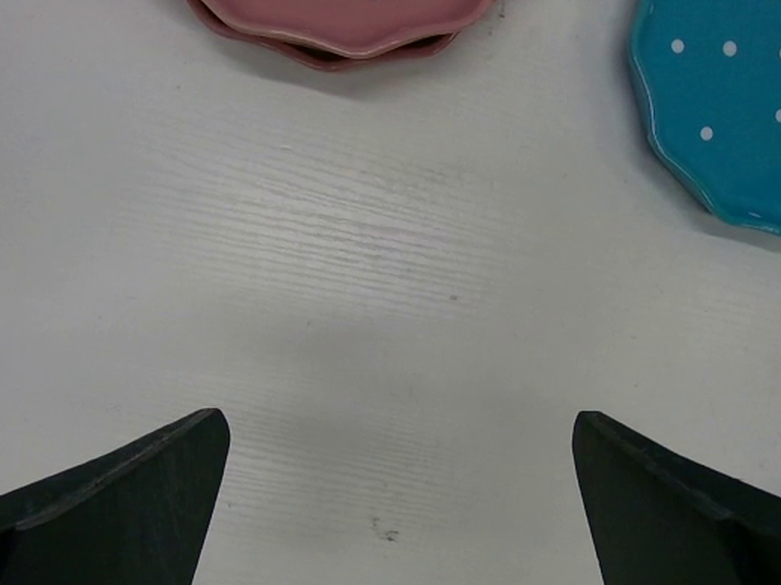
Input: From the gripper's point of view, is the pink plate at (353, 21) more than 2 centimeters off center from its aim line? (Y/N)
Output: Y
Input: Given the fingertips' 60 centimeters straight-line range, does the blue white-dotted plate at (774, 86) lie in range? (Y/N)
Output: Y
